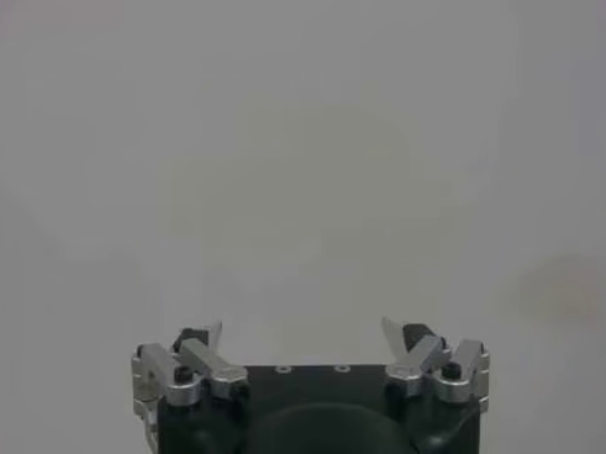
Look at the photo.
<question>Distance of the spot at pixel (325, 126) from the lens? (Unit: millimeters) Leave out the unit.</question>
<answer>407</answer>
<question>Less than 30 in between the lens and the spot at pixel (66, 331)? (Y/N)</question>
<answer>Y</answer>
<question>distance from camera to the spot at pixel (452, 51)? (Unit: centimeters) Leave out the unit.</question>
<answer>39.3</answer>
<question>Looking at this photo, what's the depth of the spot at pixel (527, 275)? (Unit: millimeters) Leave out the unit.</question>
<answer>392</answer>
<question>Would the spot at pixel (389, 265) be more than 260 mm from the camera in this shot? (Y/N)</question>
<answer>Y</answer>
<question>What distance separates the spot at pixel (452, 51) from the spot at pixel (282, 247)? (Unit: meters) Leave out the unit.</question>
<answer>0.250</answer>
